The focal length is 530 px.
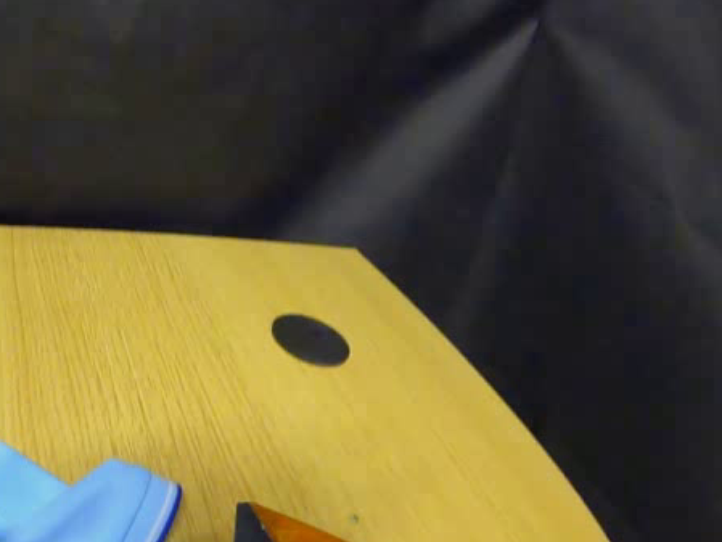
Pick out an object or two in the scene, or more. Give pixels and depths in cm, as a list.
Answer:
- desk [110,335]: 25.4 cm

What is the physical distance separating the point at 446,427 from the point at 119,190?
30.7 centimetres

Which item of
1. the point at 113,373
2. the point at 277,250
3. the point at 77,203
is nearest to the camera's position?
the point at 113,373

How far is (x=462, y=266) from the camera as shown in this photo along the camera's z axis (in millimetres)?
769

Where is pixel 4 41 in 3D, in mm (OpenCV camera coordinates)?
(-199, -173, 234)

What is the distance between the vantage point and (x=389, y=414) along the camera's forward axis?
1.013 ft

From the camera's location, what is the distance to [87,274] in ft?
0.962

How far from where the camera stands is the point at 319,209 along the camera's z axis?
528 mm

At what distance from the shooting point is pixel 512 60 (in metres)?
0.611

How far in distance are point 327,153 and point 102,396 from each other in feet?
1.127

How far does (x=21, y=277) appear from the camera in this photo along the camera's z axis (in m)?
0.259

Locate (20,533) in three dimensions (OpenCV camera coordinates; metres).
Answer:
(-0.108, 0.108, 0.128)

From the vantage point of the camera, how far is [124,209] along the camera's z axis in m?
0.373

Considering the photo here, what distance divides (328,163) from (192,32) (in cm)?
20.5

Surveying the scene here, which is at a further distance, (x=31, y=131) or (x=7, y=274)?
(x=31, y=131)

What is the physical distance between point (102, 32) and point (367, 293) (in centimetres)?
30.5

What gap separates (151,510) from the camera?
0.542ft

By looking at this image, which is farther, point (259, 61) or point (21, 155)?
point (259, 61)
